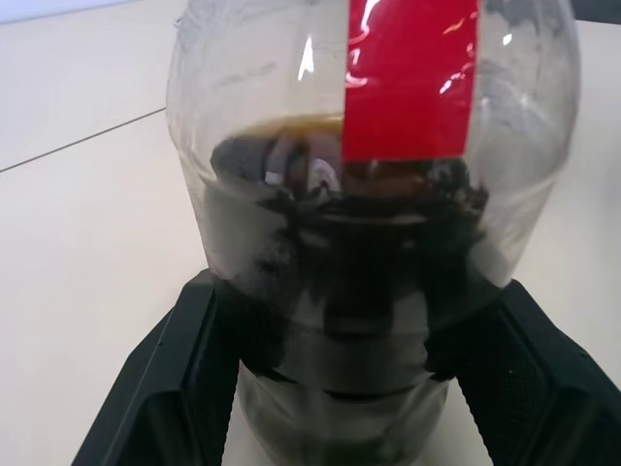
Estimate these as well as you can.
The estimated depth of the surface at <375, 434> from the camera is 8 cm.
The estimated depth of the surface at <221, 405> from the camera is 7 cm.
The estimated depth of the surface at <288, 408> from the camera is 8 cm.
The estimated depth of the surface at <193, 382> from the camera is 6 cm.
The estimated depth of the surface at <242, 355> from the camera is 8 cm.
